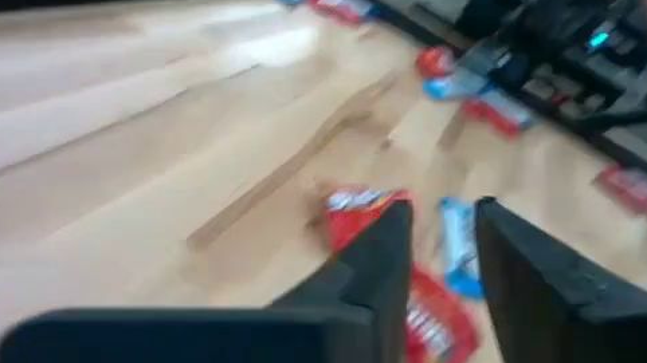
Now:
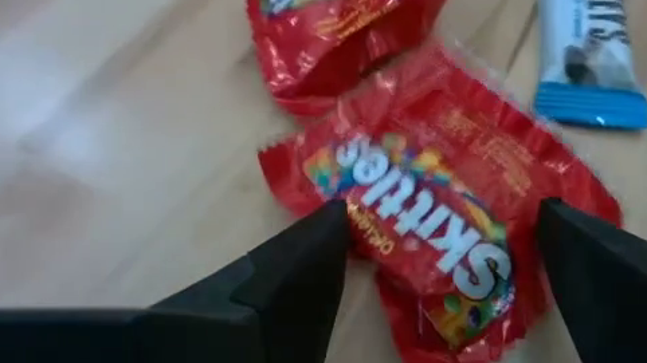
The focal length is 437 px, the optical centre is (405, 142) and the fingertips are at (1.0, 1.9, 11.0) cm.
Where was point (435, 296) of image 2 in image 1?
[424, 348]
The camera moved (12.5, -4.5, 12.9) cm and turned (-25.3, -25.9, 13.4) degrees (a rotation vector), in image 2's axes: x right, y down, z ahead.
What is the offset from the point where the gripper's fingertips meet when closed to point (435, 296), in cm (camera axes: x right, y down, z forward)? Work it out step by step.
In image 1: (424, 348)
Lens distortion: small
Without the rotation = (424, 348) rotated by (25.3, 25.9, -13.4) degrees = (658, 119)
Disparity in x = 658 - 435 = 223 px
Pixels from centre = 658 - 405 = 253 px
Depth = (focal length * move right - pixels from centre * move ahead) / disparity = (437 * 12.5 - 253 * 12.9) / 223 = (5462.5 - 3263.7) / 223 = 2198.8 / 223 = 9.9 cm
Right of the camera = (x - centre x) * depth / focal length = (435 - 405) * 9.9 / 437 = 0.7 cm
Down from the camera = (y - centre y) * depth / focal length = (296 - 142) * 9.9 / 437 = 3.5 cm
From the fingertips = (right, down, depth) - fingertips = (0.7, 3.5, 9.9) - (1.0, 1.9, 11.0) = (-0.3, 1.6, -1.1) cm
Between the fingers? maybe
